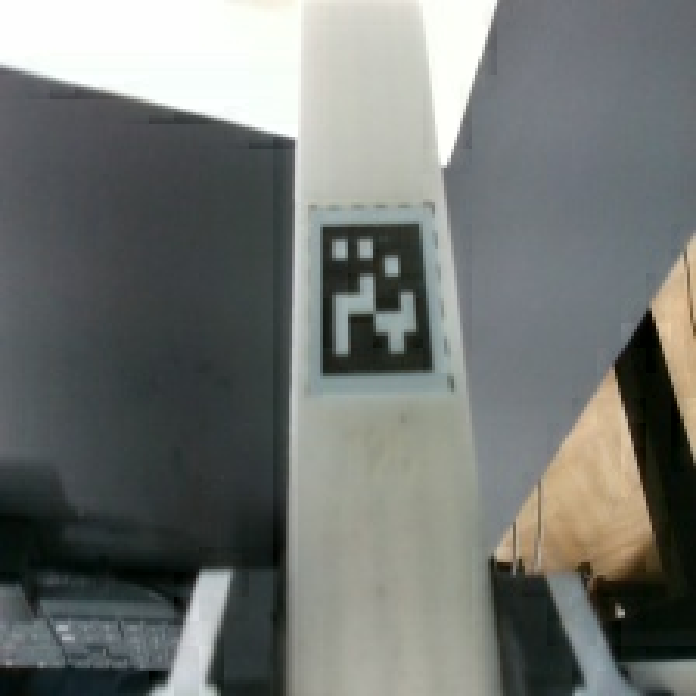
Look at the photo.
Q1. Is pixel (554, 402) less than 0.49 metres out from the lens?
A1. Yes.

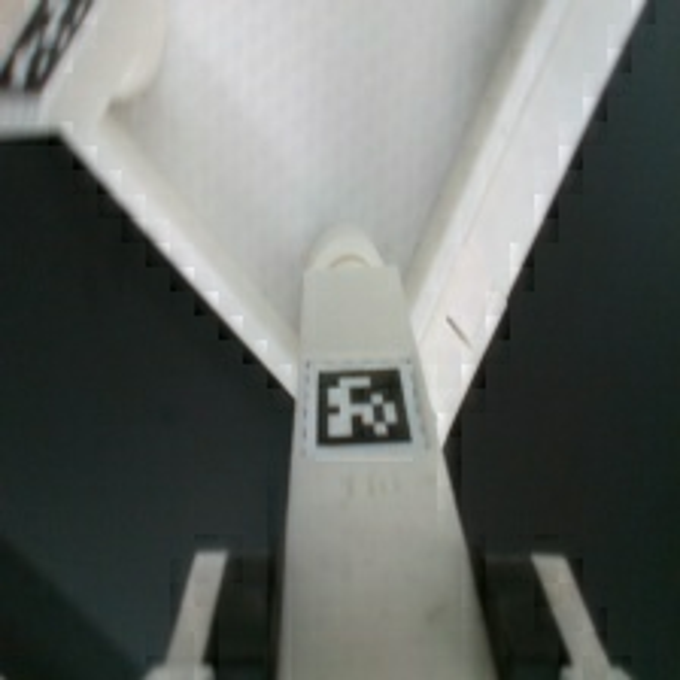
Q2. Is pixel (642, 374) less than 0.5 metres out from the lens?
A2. Yes.

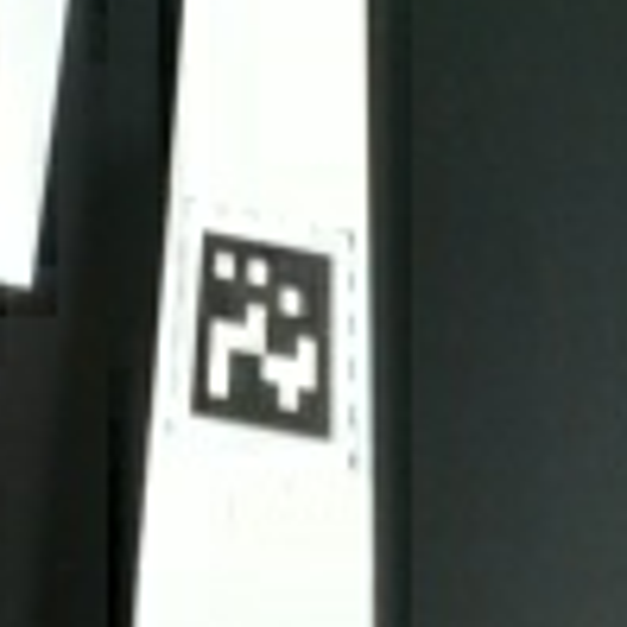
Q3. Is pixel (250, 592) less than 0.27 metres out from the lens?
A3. Yes.

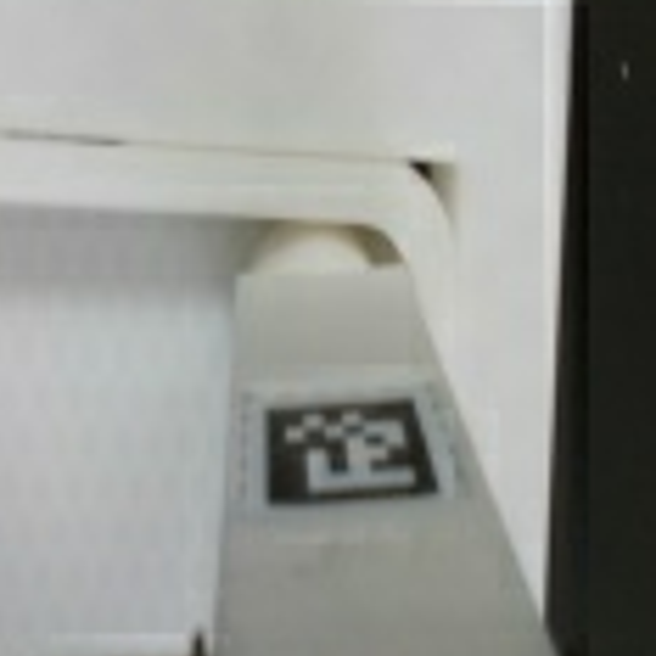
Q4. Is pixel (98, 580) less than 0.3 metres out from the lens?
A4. Yes.

